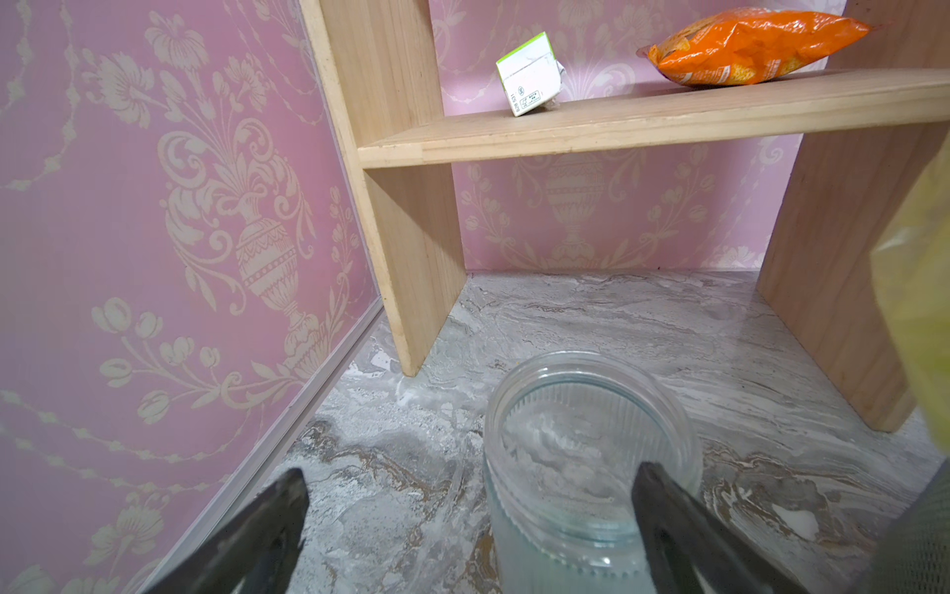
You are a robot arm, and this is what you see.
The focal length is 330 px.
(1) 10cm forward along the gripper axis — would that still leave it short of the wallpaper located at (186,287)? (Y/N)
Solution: Y
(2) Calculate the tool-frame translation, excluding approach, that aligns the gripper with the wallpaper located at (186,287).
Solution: 253mm to the left; 42mm down
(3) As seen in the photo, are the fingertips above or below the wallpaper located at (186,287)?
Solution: below
